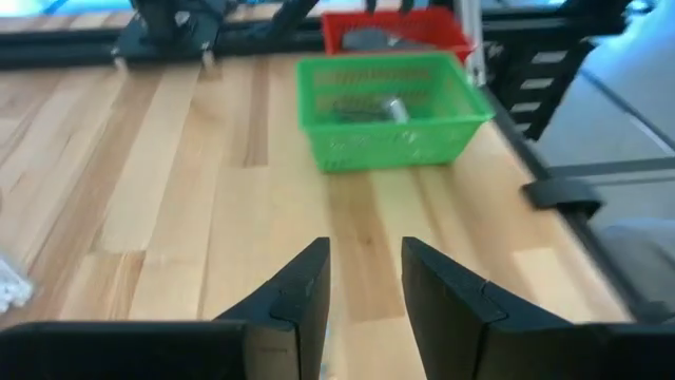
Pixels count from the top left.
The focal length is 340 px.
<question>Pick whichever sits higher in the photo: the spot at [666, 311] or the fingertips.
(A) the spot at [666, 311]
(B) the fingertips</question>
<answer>(B)</answer>
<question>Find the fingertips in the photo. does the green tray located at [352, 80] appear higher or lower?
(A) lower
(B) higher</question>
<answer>(B)</answer>
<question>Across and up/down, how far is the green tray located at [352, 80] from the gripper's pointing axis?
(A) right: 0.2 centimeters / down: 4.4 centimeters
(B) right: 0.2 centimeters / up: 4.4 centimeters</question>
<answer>(B)</answer>
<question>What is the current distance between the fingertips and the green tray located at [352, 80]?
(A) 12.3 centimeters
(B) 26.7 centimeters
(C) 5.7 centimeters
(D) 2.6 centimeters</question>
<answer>(B)</answer>
